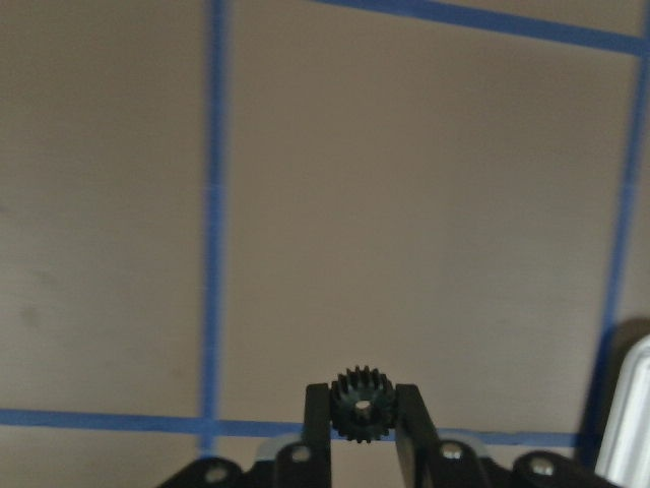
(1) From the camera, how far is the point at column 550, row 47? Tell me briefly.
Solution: Close to 257mm.
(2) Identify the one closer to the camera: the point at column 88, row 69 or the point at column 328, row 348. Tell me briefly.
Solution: Going with the point at column 88, row 69.
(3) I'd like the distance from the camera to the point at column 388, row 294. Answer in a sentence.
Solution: It's roughly 271mm from the lens.
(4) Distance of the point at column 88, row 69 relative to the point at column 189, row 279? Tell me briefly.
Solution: About 116mm, straight-line.
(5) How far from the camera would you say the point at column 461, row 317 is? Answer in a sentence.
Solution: The depth is 278mm.
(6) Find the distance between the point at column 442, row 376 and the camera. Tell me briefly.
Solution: Estimated at 283mm.
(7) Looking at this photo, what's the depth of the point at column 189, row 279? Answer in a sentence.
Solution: It's about 257mm away.
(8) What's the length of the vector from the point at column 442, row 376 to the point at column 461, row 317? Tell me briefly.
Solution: ~38mm
